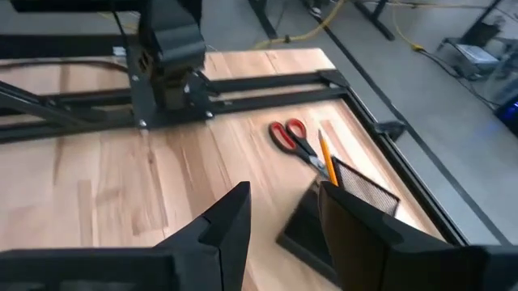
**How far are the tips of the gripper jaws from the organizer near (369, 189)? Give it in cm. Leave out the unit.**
26.5

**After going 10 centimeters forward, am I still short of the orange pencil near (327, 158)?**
yes

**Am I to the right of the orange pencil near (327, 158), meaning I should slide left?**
no

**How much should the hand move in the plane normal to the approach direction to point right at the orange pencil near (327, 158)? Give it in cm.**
right 6.8; down 7.2

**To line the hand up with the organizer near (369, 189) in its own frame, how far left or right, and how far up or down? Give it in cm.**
right 12.6; down 11.5

